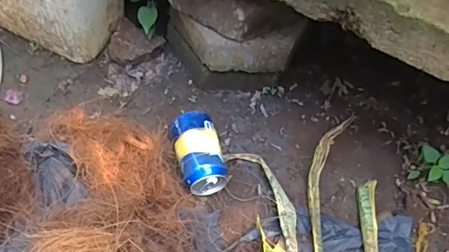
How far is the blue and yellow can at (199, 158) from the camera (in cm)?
58.8
